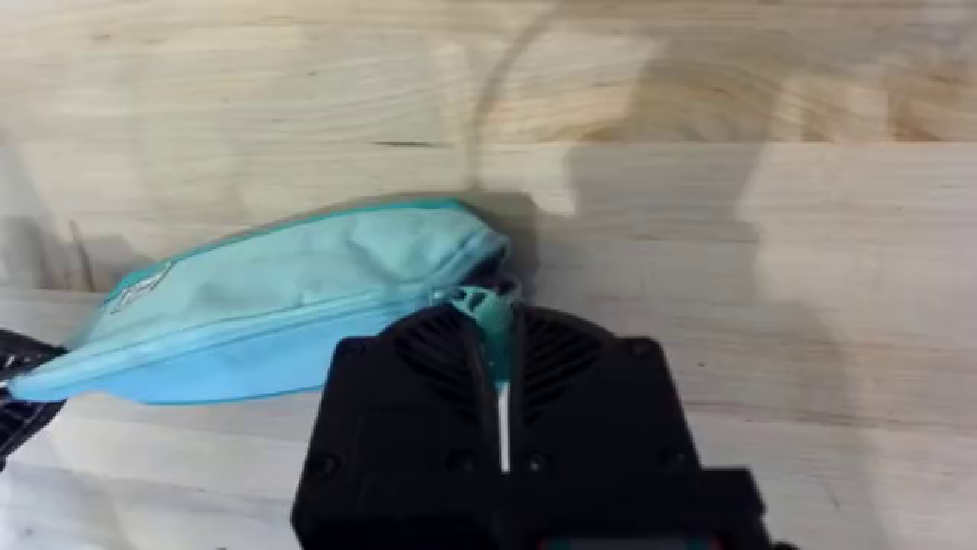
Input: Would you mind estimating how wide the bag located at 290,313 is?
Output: Approximately 7.9 centimetres
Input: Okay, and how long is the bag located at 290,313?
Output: Approximately 22.8 centimetres
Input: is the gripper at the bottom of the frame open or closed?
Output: It's nearly closed, with its fingers pinched around some teal material.
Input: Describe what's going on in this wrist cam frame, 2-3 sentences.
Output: A black gripper is pinching one end of a light blue and teal zippered fabric pouch over a pale wooden surface. Another dark gripper-like part is at the left edge, by the pouch's other end. Soft shadows fall across the wood.
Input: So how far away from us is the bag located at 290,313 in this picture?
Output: Approximately 23.5 centimetres
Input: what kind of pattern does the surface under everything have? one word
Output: Grain
